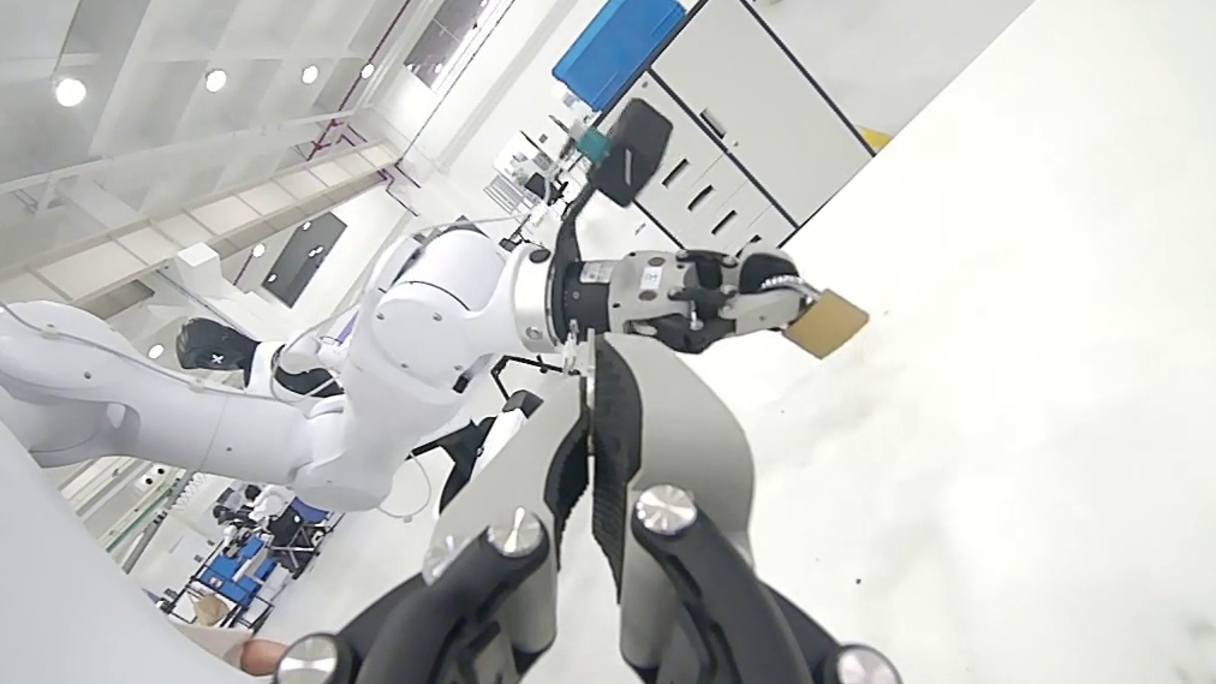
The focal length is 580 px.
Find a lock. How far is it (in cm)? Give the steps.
Position in the image: (830, 317)
Edge pixels: (803, 349), (850, 302)
Span in the image = √((850 - 803)² + (349 - 302)²) = 66 px
Physical span ≈ 3.9 cm
Distance from the camera = focal length · physical span / span in the image = 580 · 3.9 / 66 = 34.3 cm
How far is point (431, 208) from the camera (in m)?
6.176
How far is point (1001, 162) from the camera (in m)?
0.391
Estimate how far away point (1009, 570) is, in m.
0.228
